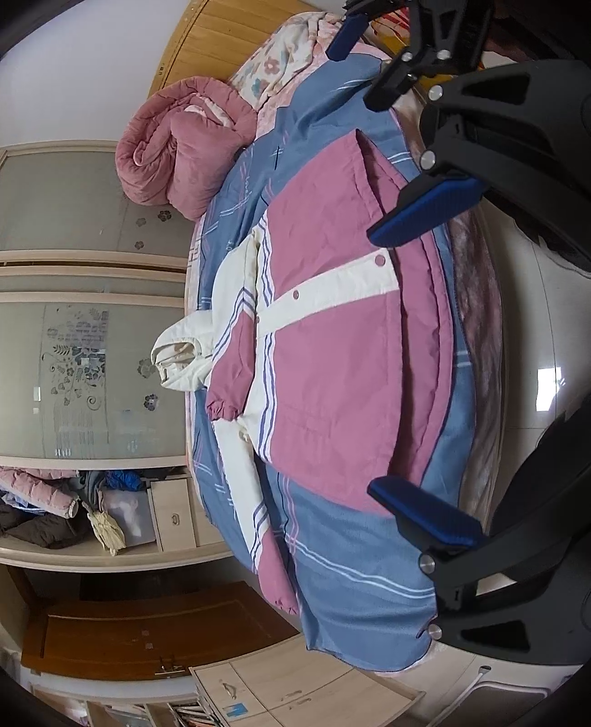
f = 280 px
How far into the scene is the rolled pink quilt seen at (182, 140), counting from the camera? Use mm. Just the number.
748
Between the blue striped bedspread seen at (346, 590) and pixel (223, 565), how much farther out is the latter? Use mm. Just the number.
1922
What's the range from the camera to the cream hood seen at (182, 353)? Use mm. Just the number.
851
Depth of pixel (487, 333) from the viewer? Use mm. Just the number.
314
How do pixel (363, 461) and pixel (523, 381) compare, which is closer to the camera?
pixel (363, 461)
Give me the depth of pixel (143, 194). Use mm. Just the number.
950
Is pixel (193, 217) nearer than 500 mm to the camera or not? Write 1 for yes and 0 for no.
0
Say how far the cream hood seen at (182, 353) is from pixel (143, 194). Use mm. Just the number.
781
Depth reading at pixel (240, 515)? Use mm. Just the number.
562
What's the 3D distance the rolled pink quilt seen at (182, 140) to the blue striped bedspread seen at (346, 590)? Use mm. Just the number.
1365
